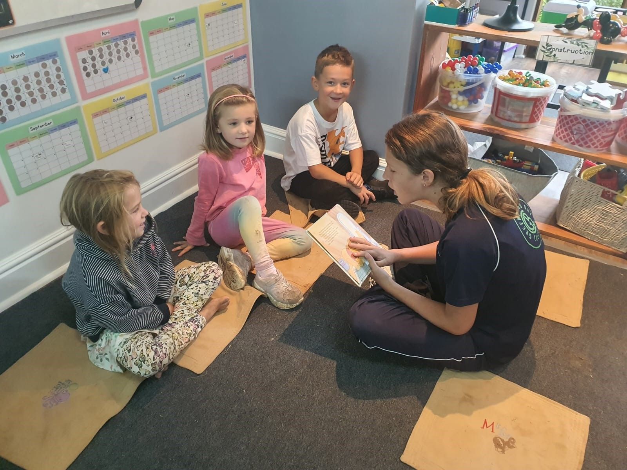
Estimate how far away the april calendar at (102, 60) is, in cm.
170.0
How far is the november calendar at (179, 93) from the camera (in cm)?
205.7
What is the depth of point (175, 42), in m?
1.927
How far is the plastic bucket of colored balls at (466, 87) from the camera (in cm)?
201.4
